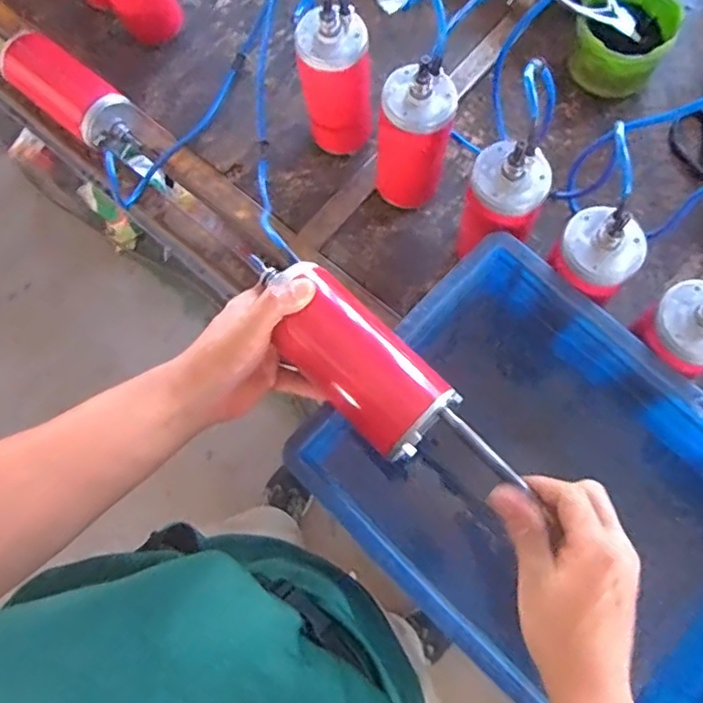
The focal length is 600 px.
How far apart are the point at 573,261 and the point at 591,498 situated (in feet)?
0.698

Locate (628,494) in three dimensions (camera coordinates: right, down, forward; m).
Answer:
(0.361, 0.186, 0.775)

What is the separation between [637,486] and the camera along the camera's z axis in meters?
0.770

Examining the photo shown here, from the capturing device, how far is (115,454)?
443 mm

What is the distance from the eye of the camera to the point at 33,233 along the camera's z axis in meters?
1.630

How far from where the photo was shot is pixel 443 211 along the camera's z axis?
725 millimetres

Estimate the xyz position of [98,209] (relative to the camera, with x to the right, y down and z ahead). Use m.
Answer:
(-0.624, -0.353, 1.500)

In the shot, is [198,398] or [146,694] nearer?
[146,694]

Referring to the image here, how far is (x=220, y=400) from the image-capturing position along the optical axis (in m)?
0.485

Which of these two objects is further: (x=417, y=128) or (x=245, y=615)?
(x=417, y=128)

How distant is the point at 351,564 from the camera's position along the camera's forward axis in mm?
1371

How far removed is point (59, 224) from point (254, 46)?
1038mm

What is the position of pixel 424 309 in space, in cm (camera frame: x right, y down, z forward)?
(6.7, -3.9, 54.5)

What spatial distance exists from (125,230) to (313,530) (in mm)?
875

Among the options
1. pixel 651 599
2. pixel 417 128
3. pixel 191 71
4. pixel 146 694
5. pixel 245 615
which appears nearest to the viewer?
pixel 146 694

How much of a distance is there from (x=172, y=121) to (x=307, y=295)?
464 mm

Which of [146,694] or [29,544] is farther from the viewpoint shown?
[29,544]

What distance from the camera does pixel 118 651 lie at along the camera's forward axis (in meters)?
0.291

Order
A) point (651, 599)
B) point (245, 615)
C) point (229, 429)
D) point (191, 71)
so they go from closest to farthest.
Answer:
1. point (245, 615)
2. point (651, 599)
3. point (191, 71)
4. point (229, 429)

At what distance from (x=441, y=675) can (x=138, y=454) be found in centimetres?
106.5

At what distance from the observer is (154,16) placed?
74.4 centimetres

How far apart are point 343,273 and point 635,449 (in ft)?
1.479

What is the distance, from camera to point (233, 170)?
29.27 inches
